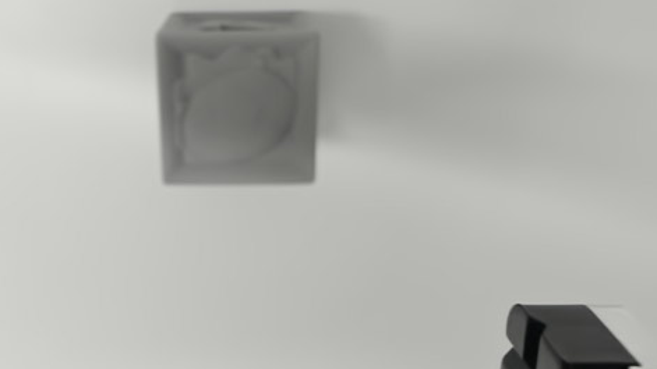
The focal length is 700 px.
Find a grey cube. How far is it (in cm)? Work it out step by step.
Location: (236, 71)
Edges: (161, 98), (315, 98)
Size in pixels = 315 - 161 = 154 px
Actual size ≈ 5.2 cm
Distance = focal length × actual size / size in pixels = 700 × 5.2 / 154 = 23.6 cm
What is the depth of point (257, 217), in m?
0.305
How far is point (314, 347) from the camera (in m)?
0.323
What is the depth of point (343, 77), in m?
0.286
